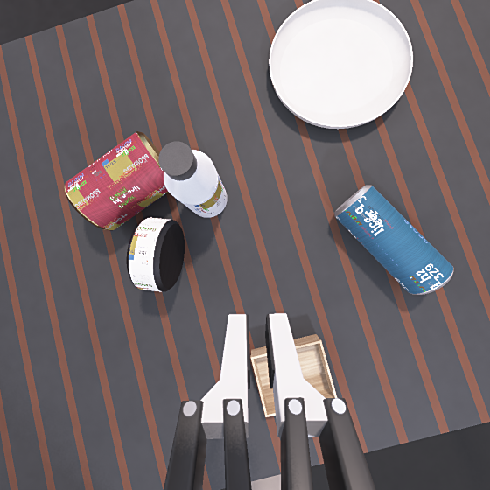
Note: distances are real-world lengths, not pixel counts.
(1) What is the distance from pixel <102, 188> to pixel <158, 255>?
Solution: 10.2 cm
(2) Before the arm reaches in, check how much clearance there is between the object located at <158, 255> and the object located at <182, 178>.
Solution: 2.2 cm
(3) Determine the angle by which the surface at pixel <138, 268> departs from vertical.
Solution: 68 degrees
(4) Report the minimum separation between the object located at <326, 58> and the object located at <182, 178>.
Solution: 13.1 cm
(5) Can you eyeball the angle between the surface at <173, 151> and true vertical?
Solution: 90 degrees
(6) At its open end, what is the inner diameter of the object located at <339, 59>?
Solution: 17.9 cm
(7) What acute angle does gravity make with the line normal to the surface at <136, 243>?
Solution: 12 degrees
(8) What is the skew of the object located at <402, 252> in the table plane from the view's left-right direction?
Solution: 48 degrees
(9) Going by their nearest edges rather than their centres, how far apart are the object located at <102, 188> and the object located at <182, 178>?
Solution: 0.8 cm
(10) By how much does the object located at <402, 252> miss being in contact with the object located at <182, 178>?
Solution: 13.9 cm
